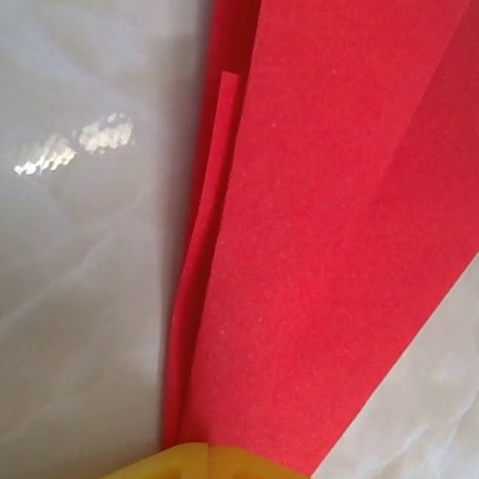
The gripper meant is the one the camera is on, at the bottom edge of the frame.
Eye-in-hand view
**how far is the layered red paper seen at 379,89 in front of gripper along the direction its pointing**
1.6 inches

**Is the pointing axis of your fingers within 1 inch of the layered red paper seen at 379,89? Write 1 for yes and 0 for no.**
0

